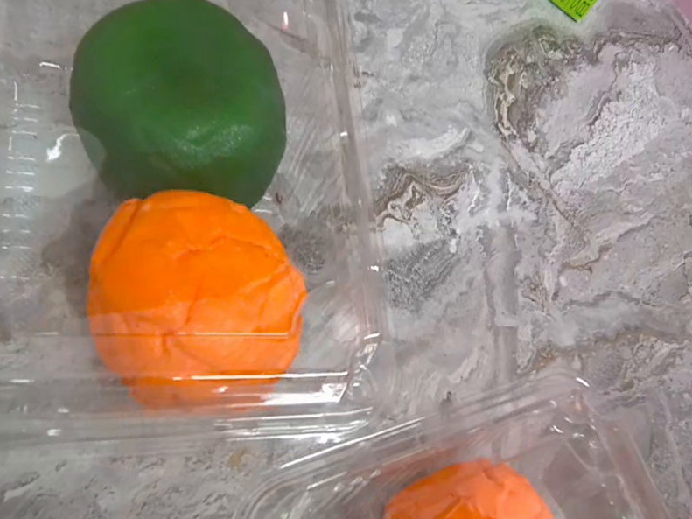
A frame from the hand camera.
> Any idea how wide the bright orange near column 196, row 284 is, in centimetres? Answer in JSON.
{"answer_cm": 6.1}
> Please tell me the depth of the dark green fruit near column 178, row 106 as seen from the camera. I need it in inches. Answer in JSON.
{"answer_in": 7.3}
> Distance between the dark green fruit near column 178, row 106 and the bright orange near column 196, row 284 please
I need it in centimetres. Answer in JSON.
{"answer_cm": 6.1}
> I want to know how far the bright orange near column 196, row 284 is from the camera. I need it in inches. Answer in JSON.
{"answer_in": 6.4}
